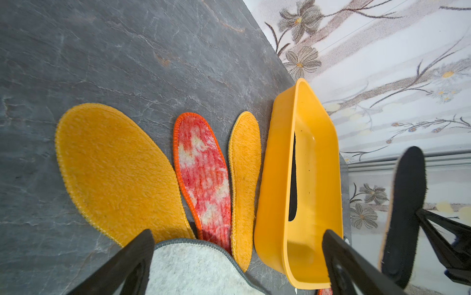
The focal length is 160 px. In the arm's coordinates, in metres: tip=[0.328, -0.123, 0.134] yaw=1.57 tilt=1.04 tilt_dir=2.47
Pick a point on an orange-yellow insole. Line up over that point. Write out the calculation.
Orange-yellow insole: at (114, 173)
Going straight down, the gripper lands at: (161, 219)
Offset right in the picture ≈ -0.045 m
Offset up in the picture ≈ 0.041 m
Picture right, in the arm's axes = (cos(yaw), sin(yaw)) = (cos(1.57), sin(1.57)) = (0.001, 1.000)
Picture up, in the arm's axes = (-sin(yaw), cos(yaw)) = (-1.000, 0.001)
Move = offset right × picture right + offset up × picture up = -0.045 × (0.001, 1.000) + 0.041 × (-1.000, 0.001) = (-0.041, -0.045) m
Target = tip + move = (0.328, -0.123) + (-0.041, -0.045) = (0.287, -0.168) m
Length of the move = √((-0.041)² + (-0.045)²) = 0.061 m
Lined up to begin with (within 0.02 m)? 0.061 ≥ 0.02, so no
